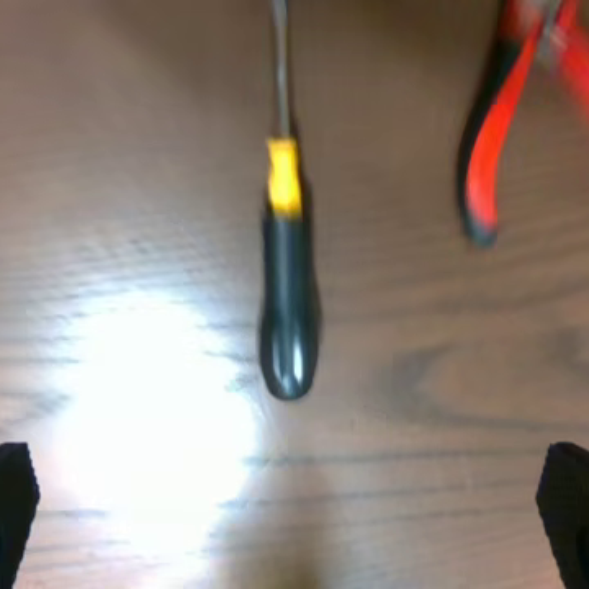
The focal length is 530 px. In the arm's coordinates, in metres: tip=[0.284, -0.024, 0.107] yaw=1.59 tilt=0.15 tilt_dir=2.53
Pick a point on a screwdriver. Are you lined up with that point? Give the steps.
Screwdriver: at (290, 326)
Spot straight below the gripper: (258, 292)
Gap right in the image ≈ 0.012 m
Gap up in the image ≈ -0.010 m
Image right, in the arm's axes = (cos(yaw), sin(yaw)) = (cos(1.59), sin(1.59)) = (-0.019, 1.000)
Image up, in the arm's axes = (-sin(yaw), cos(yaw)) = (-1.000, -0.019)
Move = gap right × image right + gap up × image up = 0.012 × (-0.019, 1.000) + (-0.010) × (-1.000, -0.019) = (0.010, 0.012) m
Target = tip + move = (0.284, -0.024) + (0.010, 0.012) = (0.294, -0.012) m
Length of the move = √(0.010² + 0.012²) = 0.016 m
Lined up (within 0.02 m)? 0.016 < 0.02, so yes
